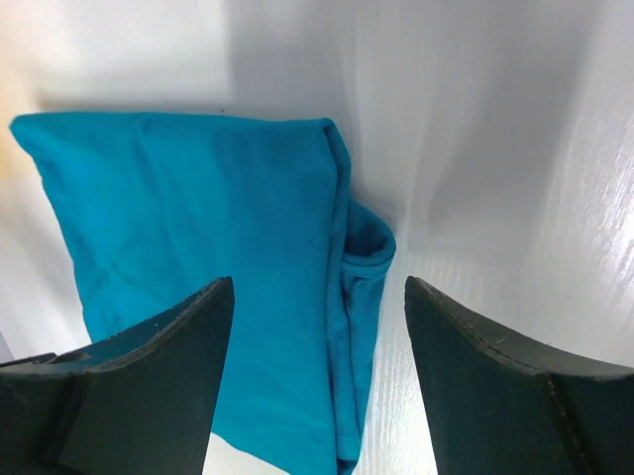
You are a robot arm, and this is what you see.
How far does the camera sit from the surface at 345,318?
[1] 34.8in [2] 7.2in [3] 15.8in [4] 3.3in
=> [2]
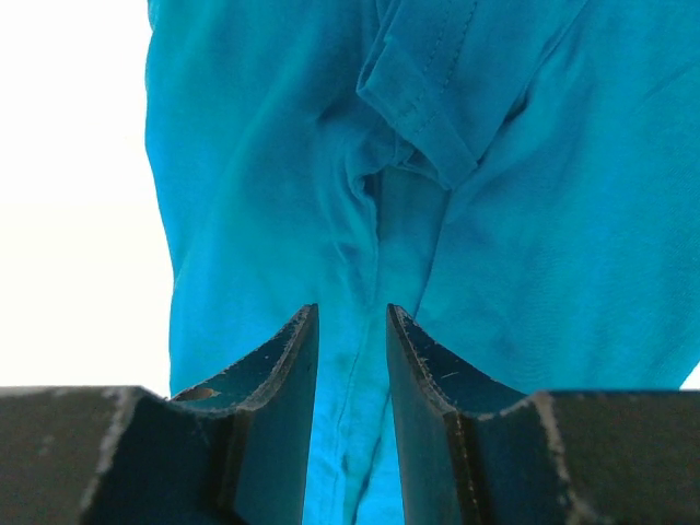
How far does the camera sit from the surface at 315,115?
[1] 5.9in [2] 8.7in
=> [1]
